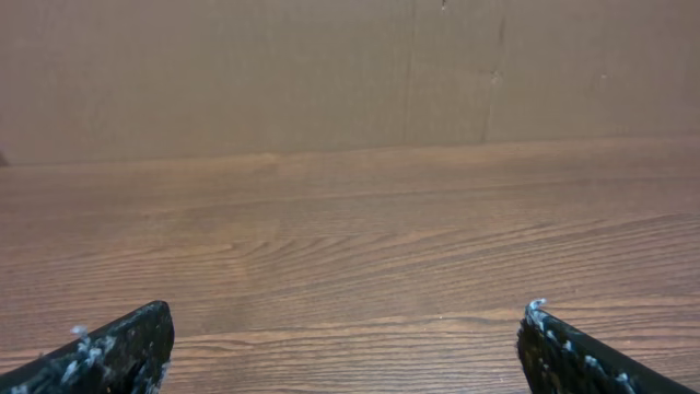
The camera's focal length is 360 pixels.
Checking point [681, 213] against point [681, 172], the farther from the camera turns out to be point [681, 172].
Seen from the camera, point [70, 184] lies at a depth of 533 millimeters.
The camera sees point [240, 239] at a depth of 407 millimeters.
